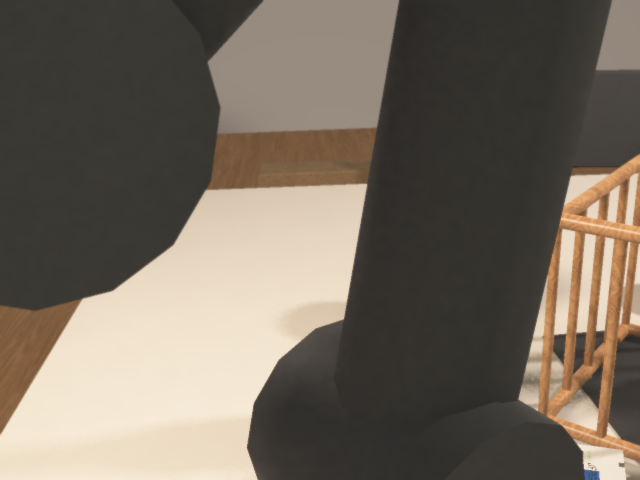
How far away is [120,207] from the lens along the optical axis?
19.6 centimetres

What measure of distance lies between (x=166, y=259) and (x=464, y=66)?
2.572 ft

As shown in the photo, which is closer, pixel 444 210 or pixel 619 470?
pixel 444 210

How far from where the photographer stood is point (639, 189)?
2.300 ft

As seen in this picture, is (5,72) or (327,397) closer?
(5,72)

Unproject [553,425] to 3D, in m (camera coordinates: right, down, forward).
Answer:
(0.076, 0.061, 0.261)

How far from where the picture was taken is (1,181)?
0.586ft

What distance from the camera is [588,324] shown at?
66.9cm

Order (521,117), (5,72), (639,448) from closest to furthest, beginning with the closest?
1. (5,72)
2. (521,117)
3. (639,448)

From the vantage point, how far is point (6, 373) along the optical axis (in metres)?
2.265

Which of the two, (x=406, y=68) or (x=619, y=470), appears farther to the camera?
(x=619, y=470)

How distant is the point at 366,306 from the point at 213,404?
1.433 feet

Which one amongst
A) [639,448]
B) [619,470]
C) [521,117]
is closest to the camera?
[521,117]

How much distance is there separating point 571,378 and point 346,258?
37.3cm

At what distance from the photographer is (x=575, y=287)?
24.17 inches

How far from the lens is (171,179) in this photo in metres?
0.201

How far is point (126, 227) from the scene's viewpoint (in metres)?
0.198

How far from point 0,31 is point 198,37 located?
4.6 cm

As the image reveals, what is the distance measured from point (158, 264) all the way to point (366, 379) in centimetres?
73.0

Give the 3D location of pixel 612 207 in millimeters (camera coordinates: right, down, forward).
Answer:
(404, -45, 1100)

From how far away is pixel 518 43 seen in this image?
0.754 feet

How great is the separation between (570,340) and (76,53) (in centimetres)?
53.1

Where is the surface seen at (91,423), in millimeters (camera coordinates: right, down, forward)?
(-187, 150, 653)
